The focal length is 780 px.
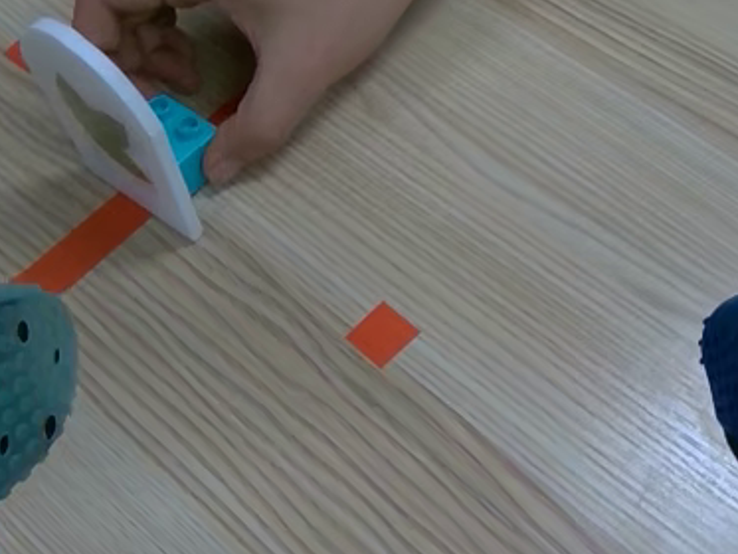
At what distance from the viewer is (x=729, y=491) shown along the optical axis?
0.793 ft

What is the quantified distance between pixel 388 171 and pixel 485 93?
56 millimetres

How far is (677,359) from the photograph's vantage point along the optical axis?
26.5cm

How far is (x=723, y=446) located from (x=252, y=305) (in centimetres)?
17.6

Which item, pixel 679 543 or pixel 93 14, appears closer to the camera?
pixel 679 543

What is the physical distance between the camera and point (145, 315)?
0.986ft

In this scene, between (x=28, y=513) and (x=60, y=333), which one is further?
(x=28, y=513)

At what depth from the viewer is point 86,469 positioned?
10.86 inches

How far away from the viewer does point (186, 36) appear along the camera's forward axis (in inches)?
13.60

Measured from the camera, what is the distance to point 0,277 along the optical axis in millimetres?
315

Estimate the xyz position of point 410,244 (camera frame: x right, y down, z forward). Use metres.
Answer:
(0.017, -0.013, 0.300)

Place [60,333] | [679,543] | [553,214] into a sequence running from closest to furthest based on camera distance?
[60,333] → [679,543] → [553,214]

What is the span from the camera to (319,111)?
1.097 feet

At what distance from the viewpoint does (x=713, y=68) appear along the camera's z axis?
1.051 feet

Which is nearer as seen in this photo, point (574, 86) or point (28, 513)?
point (28, 513)

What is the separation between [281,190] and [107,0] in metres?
0.094

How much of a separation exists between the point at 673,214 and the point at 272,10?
0.171 m

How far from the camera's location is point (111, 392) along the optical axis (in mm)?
288

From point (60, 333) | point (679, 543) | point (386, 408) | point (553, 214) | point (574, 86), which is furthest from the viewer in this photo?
point (574, 86)

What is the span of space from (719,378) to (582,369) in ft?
0.558

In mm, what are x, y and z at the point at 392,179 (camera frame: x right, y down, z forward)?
(10, -39, 314)

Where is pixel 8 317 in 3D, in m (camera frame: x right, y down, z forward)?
(-0.044, 0.005, 0.101)

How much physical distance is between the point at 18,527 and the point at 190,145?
0.149 metres
